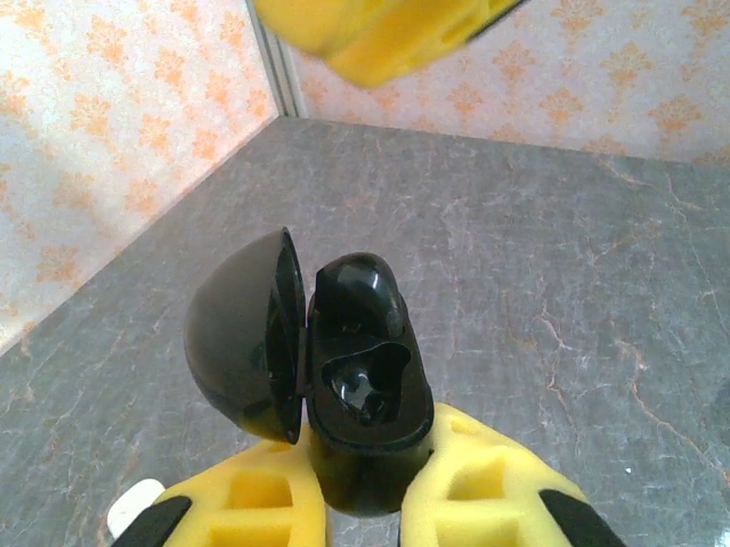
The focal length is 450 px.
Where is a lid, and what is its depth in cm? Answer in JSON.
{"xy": [244, 321], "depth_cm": 6.8}
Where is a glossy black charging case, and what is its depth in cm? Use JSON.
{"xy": [262, 353], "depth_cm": 6.3}
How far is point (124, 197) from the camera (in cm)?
62.0
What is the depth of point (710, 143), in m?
0.589
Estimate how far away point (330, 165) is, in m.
0.687
